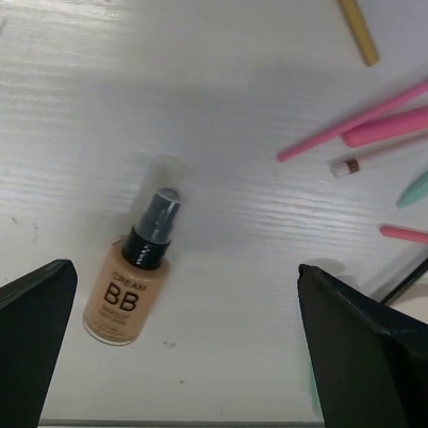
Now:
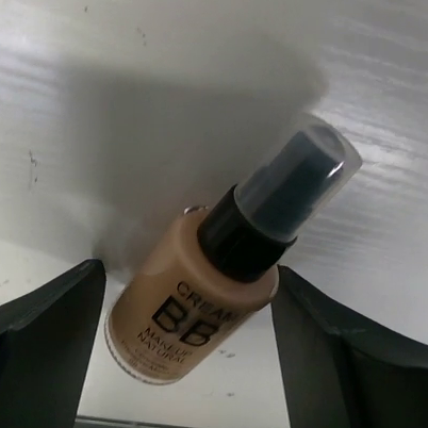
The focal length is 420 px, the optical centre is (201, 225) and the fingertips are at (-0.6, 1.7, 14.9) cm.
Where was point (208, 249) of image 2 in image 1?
[126, 255]
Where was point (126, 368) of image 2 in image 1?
[96, 338]
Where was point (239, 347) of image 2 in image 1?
[177, 337]
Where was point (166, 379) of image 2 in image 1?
[120, 341]
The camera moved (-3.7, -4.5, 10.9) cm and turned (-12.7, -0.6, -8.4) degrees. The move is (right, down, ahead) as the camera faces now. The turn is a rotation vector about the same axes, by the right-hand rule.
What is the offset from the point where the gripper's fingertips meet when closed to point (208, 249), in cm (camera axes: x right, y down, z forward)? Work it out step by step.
In image 1: (126, 255)
Lens distortion: small
Corrected for the turn = (126, 255) rotated by (12.7, 0.6, 8.4) degrees = (133, 151)
Shift in y = 151 - 249 = -98 px
Pixels from centre = 151 - 225 = -74 px
Depth = (focal length * move down - pixels from centre * move ahead) / shift = (420 * (-4.5) - (-74) * 10.9) / (-98) = (-1890 - (-806.6)) / (-98) = -1083.4 / (-98) = 11.1 cm
Right of the camera = (x - centre x) * depth / focal length = (208 - 201) * 11.1 / 420 = 0.2 cm
Down from the camera = (y - centre y) * depth / focal length = (249 - 225) * 11.1 / 420 = 0.6 cm
From the fingertips = (right, down, depth) - fingertips = (0.2, 0.6, 11.1) - (-0.6, 1.7, 14.9) = (0.8, -1.1, -3.8) cm
Between the fingers? no
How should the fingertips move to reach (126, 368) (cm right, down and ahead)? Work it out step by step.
In image 1: (96, 338)
Lens distortion: small
Corrected for the turn = (96, 338) rotated by (12.7, 0.6, 8.4) degrees = (96, 227)
Shift in y = 227 - 368 = -141 px
Pixels from centre = 227 - 225 = 2 px
Depth = (focal length * move down - pixels from centre * move ahead) / shift = (420 * (-4.5) - 2 * 10.9) / (-141) = (-1890 - 21.8) / (-141) = -1911.8 / (-141) = 13.6 cm
Right of the camera = (x - centre x) * depth / focal length = (126 - 201) * 13.6 / 420 = -2.4 cm
Down from the camera = (y - centre y) * depth / focal length = (368 - 225) * 13.6 / 420 = 4.6 cm
From the fingertips = (right, down, depth) - fingertips = (-2.4, 4.6, 13.6) - (-0.6, 1.7, 14.9) = (-1.8, 2.9, -1.3) cm
Between the fingers? maybe
